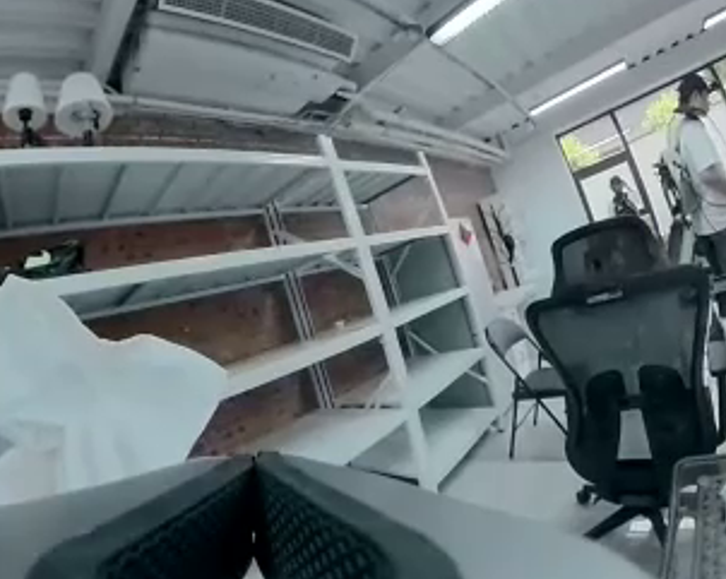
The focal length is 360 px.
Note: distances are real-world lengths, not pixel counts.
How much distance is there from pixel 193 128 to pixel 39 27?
40.62 inches

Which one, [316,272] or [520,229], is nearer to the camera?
[316,272]

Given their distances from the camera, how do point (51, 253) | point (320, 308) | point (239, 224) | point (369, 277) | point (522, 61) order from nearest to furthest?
1. point (51, 253)
2. point (369, 277)
3. point (239, 224)
4. point (320, 308)
5. point (522, 61)

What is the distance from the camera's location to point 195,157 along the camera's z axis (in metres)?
1.16

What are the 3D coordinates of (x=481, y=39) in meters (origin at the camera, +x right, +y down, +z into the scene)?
(1.118, -2.074, 2.801)

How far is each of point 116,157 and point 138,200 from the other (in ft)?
1.44

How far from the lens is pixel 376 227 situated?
9.426ft

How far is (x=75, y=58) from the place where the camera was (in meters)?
1.36

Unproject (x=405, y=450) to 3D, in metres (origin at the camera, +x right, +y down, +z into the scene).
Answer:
(0.276, 0.946, 2.130)

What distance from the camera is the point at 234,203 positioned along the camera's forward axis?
72.35 inches

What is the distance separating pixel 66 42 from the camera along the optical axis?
122.8 cm

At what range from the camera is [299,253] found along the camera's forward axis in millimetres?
1410

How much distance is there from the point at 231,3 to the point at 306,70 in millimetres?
681

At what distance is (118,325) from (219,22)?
1490mm

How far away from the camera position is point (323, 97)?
2302mm

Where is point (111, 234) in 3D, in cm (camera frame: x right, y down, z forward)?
(-114.3, -25.6, 139.8)

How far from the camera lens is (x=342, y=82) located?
2247 millimetres

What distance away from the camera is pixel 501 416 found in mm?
2446

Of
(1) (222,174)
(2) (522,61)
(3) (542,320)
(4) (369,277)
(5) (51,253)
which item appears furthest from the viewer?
(2) (522,61)

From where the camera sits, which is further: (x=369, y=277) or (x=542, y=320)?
(x=369, y=277)

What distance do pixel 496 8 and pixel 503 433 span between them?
303.0cm

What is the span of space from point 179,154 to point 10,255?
858 millimetres
